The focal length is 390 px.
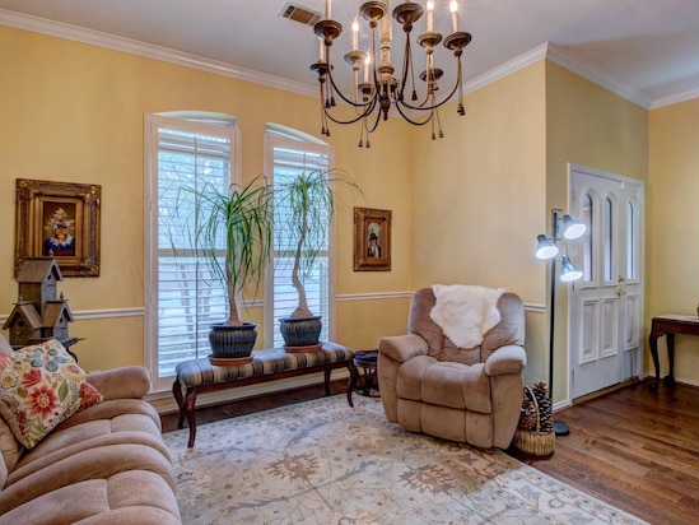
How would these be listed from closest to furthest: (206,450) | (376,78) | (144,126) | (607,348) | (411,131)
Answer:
(376,78)
(206,450)
(144,126)
(607,348)
(411,131)

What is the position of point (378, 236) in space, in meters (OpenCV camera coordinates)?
(0.33, -0.29, 4.39)

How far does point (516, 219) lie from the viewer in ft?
11.3

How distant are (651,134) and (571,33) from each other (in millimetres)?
2025

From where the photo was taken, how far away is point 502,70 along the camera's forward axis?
3.53 metres

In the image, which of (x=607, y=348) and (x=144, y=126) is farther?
(x=607, y=348)

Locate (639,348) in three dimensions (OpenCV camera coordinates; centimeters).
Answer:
(307, 91, 420)

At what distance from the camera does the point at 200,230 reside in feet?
10.8

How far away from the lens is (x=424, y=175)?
445 centimetres

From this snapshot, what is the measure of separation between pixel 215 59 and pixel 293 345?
8.37 ft

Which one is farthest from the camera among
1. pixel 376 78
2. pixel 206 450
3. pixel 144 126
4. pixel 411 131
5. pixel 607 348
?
pixel 411 131

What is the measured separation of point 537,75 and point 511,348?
2243 mm

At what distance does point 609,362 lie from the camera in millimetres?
3819

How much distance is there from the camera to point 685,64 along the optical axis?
3466 mm

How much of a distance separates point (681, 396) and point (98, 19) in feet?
19.1

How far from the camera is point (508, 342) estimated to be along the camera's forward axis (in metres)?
3.01

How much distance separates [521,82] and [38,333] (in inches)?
159

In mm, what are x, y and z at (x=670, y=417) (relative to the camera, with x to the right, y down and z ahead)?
(2585, 1247, 3194)

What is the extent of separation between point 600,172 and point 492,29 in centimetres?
169

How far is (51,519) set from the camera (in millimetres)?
1138

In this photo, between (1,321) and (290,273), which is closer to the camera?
(1,321)

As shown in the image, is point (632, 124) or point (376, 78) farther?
point (632, 124)

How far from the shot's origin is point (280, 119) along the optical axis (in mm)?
3790
